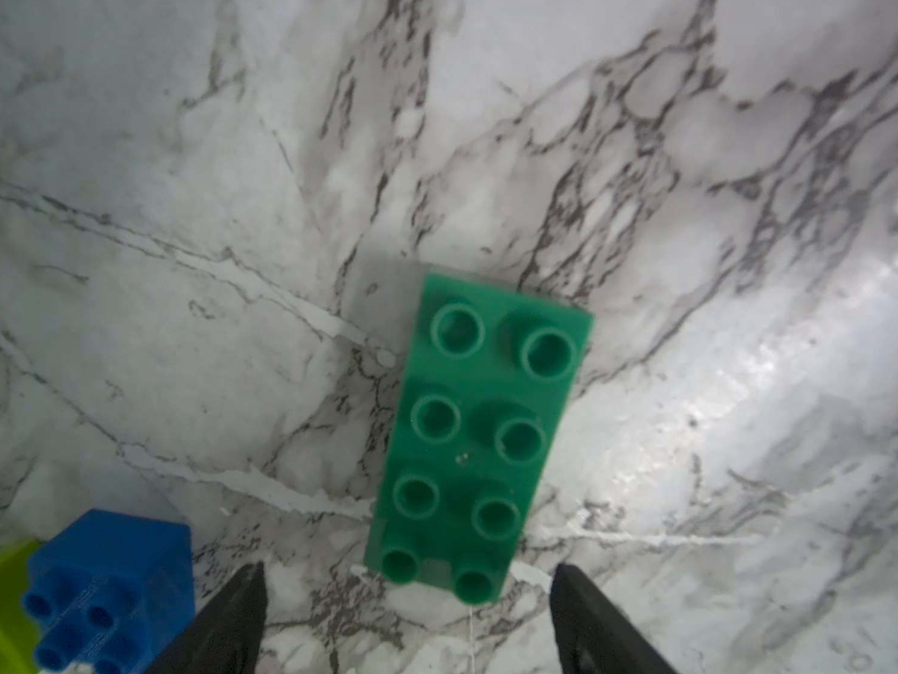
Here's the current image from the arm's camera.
[request] Please say distance from gripper finger tip until the dark green brick near (480, 435). (Unit: cm) Tell me briefly.
[reply] It measures 4.3cm.
[request] Need to align with the slightly blurred blue brick near (109, 594): what's my horizontal and vertical correction in cm? Tell me briefly.
[reply] Shift 7.0cm left and 0.3cm down.
